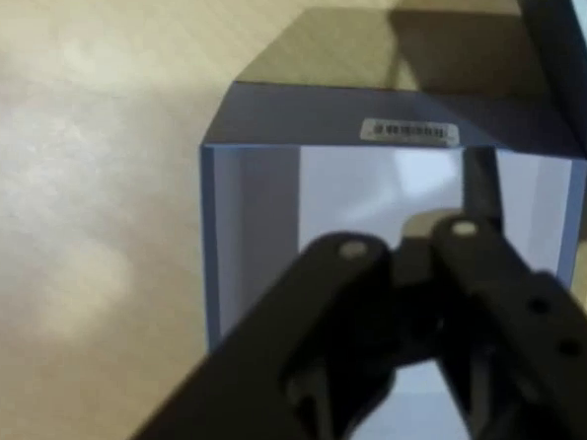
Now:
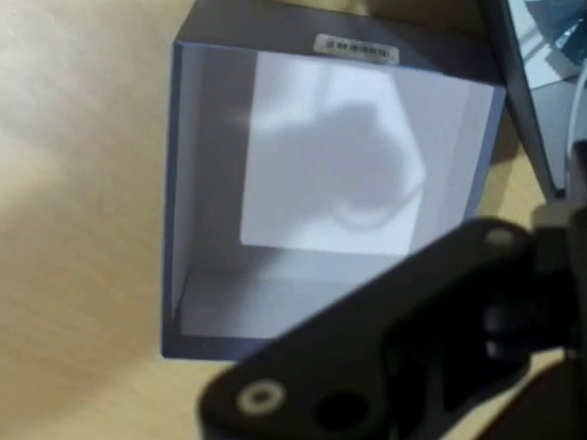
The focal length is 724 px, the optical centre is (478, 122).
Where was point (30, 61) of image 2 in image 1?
[54, 177]
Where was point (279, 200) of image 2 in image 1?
hidden
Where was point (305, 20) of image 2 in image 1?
[348, 103]
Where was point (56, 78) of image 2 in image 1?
[84, 193]
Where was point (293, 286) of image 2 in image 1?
hidden
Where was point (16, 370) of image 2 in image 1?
out of view
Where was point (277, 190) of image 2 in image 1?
hidden
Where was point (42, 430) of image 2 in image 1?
out of view
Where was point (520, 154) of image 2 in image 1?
out of view
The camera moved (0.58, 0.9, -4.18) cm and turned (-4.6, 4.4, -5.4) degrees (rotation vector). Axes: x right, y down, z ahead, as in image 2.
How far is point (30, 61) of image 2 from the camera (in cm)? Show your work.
Same point in image 1: (54, 177)
Lens distortion: small
With the camera's turn undone = (54, 177) rotated by (4.6, -4.4, 5.4) degrees = (-25, 75)
Disparity in x = -25 - 30 = -55 px
Pixels from centre = -25 - 478 = -503 px
Depth = (focal length · move right - pixels from centre · move ahead) / disparity = (724 · 0.58 - (-503) · (-4.18)) / (-55) = (419.92 - 2102.54) / (-55) = -1682.62 / (-55) = 30.6 cm
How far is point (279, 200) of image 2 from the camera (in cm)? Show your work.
Same point in image 1: hidden, so can't triangulate
Estimated depth ≈ 35.6 cm
